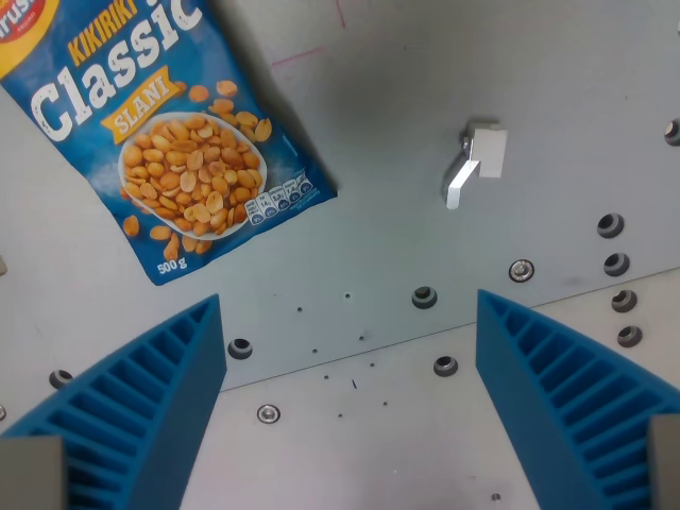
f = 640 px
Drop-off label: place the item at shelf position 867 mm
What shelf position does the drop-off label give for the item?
The label gives a shelf position of 867 mm.

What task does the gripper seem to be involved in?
The gripper is open and empty above the table, perhaps getting ready to pick something up.

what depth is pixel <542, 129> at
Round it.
41 cm, roughly.

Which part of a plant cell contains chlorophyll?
The chloroplasts

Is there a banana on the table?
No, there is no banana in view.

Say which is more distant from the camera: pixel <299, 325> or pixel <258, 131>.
Looks like pixel <299, 325>.

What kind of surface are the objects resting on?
They are resting on a pale grey, flat surface dotted with holes.

